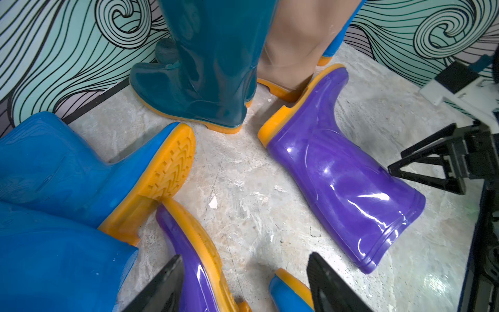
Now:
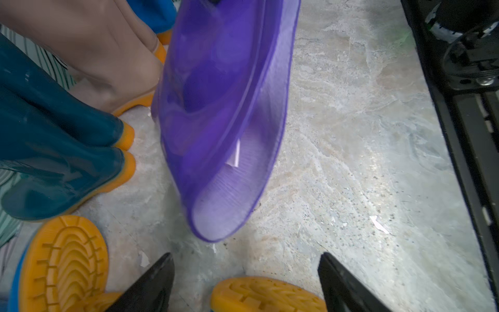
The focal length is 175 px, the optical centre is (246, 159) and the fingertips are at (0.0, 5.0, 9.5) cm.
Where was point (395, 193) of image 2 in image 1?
[412, 303]
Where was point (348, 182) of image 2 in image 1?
[387, 271]
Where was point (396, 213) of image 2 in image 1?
out of view
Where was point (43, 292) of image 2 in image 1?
[160, 173]
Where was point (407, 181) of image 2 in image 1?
[424, 302]
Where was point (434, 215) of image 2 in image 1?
out of view
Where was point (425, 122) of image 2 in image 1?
[455, 275]
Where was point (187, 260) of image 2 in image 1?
[247, 229]
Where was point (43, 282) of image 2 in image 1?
[164, 167]
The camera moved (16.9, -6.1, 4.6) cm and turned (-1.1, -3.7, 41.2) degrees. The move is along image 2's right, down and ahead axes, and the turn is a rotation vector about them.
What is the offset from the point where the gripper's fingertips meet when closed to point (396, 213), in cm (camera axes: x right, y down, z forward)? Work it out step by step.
Match in image 1: out of view, so can't triangulate
Estimated depth ≈ 19.7 cm
Right of the camera ≈ 16.9 cm
Down from the camera ≈ 5.6 cm
Offset = (right, down, depth) - fingertips = (16.9, 5.6, 19.7) - (0.0, 5.0, 9.5) = (16.9, 0.6, 10.2) cm
Between the fingers? no
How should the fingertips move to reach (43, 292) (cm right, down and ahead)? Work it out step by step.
Match in image 1: (160, 173)
Lens distortion: small
Without the rotation = (160, 173) rotated by (1.1, 3.7, -41.2) degrees = (201, 217)
Disparity in x = 201 - 43 = 158 px
Pixels from centre = 201 - 246 = -45 px
Depth = (focal length · move right - pixels from centre · move ahead) / disparity = (175 · 16.9 - (-45) · 4.6) / 158 = (2957.5 - (-207)) / 158 = 3164.5 / 158 = 20.0 cm
Right of the camera ≈ -23.4 cm
Down from the camera ≈ 14.3 cm
Offset = (right, down, depth) - fingertips = (-23.4, 14.3, 20.0) - (0.0, 5.0, 9.5) = (-23.4, 9.3, 10.5) cm
Between the fingers? no
